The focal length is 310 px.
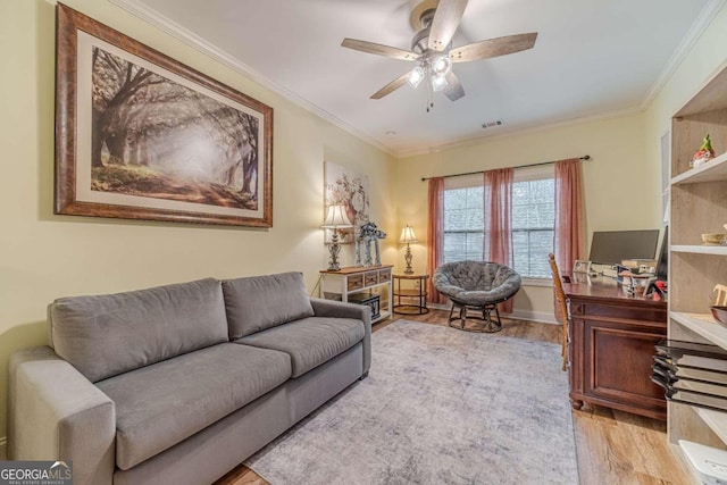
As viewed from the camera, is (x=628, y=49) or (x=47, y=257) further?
(x=628, y=49)

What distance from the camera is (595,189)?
4.03 metres

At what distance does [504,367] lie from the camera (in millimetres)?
2789

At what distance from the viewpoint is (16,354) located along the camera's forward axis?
4.99ft

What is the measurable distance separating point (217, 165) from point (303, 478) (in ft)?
7.63

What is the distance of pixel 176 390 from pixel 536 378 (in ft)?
8.61

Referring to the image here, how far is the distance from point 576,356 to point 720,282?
85 centimetres

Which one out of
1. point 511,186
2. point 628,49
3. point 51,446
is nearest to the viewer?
point 51,446

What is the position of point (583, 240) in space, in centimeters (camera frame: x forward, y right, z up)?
(407, 293, 3)

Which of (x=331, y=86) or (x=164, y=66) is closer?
(x=164, y=66)

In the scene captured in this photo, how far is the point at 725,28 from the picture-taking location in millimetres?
2057

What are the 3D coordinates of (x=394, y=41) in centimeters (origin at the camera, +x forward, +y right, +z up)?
(249, 25, 164)

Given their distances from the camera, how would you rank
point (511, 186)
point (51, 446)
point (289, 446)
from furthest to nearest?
point (511, 186) > point (289, 446) > point (51, 446)

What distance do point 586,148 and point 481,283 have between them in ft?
7.48

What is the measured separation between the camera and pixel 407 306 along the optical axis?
17.6ft

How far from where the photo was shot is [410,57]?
7.18 ft

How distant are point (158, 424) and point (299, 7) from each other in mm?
2535

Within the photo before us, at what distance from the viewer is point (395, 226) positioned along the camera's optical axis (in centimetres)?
567

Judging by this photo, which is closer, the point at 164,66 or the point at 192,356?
the point at 192,356

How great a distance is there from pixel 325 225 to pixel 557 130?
3.51 metres

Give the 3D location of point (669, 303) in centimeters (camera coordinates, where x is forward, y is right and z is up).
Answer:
(167, 168, -34)

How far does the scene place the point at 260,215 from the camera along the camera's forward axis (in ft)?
9.82

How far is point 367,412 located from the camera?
205 centimetres
